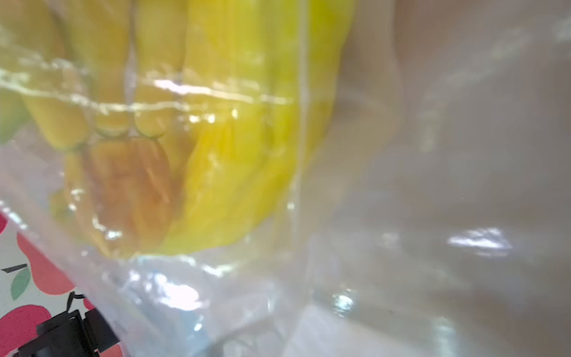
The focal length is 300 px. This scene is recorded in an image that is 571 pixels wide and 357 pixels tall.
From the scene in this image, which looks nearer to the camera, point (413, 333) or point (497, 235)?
point (497, 235)

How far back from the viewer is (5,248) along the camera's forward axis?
21.87 inches

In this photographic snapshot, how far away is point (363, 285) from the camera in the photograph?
0.12m

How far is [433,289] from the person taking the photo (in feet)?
0.33

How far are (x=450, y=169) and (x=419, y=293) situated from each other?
0.130ft

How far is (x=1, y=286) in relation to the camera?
0.55 metres

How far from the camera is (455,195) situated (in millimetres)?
90

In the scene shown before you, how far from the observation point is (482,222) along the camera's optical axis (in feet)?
0.29

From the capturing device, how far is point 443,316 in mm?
101

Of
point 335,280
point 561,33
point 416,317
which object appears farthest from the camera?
point 335,280

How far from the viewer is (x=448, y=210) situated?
0.303ft

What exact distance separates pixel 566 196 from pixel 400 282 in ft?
0.16

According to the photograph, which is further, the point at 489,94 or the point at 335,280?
the point at 335,280

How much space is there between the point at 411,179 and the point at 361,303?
0.05 m

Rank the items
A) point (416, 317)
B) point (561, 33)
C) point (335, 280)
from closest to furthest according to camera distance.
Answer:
point (561, 33)
point (416, 317)
point (335, 280)

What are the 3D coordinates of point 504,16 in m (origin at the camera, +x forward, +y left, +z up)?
(0.075, -0.044, 0.031)

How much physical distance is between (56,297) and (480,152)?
840mm

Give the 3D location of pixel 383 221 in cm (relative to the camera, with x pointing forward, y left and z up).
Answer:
(10.6, -3.1, -1.3)

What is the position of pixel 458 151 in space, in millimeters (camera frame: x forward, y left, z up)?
(87, -42, 6)

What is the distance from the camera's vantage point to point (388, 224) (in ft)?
0.34

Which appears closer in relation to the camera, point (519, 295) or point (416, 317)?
point (519, 295)

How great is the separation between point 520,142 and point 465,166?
1.1 cm

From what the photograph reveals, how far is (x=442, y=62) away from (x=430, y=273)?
56mm
